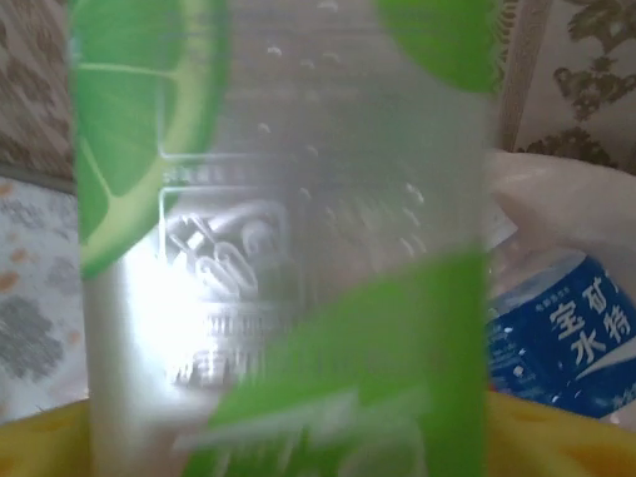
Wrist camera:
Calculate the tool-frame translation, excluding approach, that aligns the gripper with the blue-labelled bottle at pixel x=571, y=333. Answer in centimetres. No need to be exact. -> 10 cm to the right, 3 cm down
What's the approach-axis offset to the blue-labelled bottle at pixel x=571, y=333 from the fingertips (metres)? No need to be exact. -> 0.07 m
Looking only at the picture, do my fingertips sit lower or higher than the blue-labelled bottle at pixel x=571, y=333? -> lower
